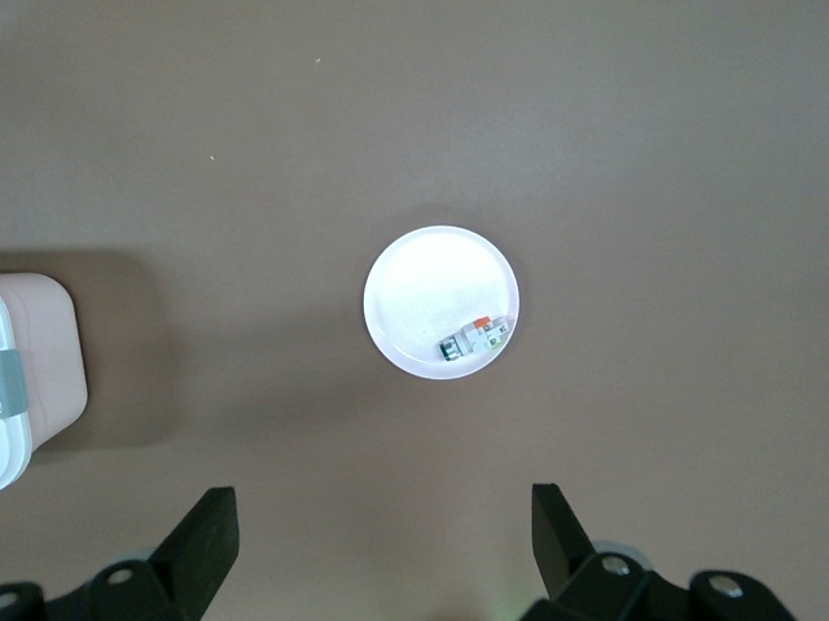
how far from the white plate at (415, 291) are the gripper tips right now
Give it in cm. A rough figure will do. About 45cm straight-line.
